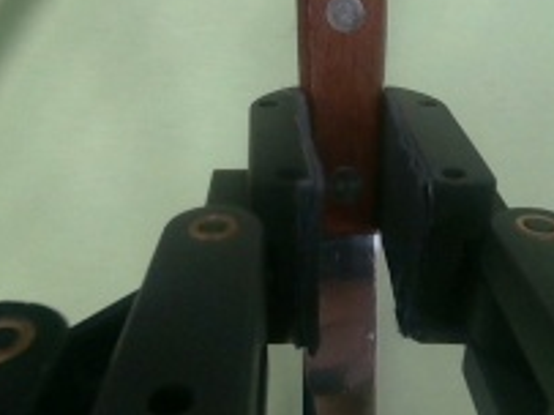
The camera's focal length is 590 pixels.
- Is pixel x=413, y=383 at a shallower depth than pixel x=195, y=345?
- no
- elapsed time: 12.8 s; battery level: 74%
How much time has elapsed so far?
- 12.8 seconds
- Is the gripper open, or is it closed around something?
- The jaws are closed around the object between them, with only its thickness keeping them apart.
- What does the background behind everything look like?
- It's a plain, pale green surface.
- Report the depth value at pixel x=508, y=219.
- 8.0 cm
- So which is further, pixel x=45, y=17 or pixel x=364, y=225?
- pixel x=45, y=17
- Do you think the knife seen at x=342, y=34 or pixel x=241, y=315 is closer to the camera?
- pixel x=241, y=315
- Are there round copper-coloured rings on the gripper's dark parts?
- Yes, several copper-coloured rings can be seen on the dark parts of the gripper.
